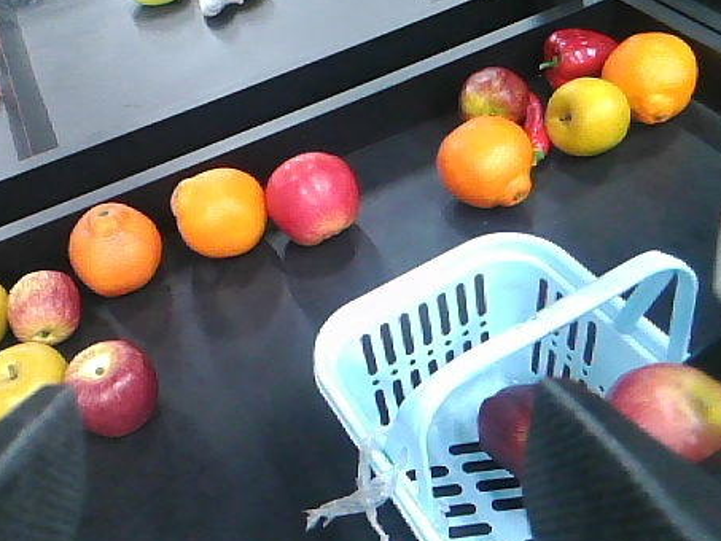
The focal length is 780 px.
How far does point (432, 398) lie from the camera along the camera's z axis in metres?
0.393

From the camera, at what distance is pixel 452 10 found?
3.184 ft

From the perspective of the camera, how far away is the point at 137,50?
3.756ft

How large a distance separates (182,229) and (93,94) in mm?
413

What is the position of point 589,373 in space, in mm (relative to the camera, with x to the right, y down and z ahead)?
(161, 72, 573)

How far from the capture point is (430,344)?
0.607 meters

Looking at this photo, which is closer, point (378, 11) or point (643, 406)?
point (643, 406)

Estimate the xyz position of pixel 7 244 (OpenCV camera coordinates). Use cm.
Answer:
(-36.1, -2.7, 78.5)

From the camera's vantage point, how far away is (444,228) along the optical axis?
808 millimetres

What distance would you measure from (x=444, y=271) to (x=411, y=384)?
10.2 cm

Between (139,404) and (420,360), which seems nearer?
(420,360)

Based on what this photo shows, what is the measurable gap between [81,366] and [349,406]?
279 millimetres

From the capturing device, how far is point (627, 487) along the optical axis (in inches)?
3.73

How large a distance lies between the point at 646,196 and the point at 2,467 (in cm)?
78.2

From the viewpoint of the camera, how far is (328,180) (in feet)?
2.486

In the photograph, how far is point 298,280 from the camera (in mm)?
781

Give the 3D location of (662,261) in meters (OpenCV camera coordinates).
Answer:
(0.156, -0.005, 0.421)

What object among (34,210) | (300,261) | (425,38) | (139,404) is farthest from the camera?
(425,38)

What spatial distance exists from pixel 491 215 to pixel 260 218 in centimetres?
23.4

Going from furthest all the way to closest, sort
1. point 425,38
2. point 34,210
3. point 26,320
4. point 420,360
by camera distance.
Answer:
point 425,38 → point 34,210 → point 26,320 → point 420,360

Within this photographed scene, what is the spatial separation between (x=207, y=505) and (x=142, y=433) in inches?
3.79

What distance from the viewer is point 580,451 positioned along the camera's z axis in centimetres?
10.8

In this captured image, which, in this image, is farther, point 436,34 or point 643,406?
point 436,34
